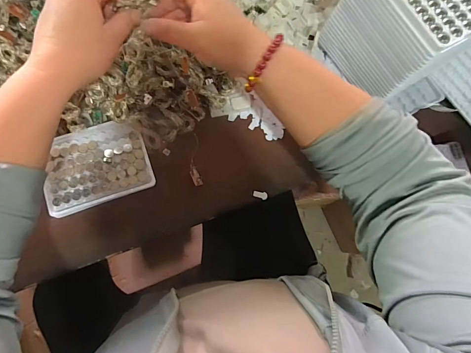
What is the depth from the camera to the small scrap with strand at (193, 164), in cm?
41.6
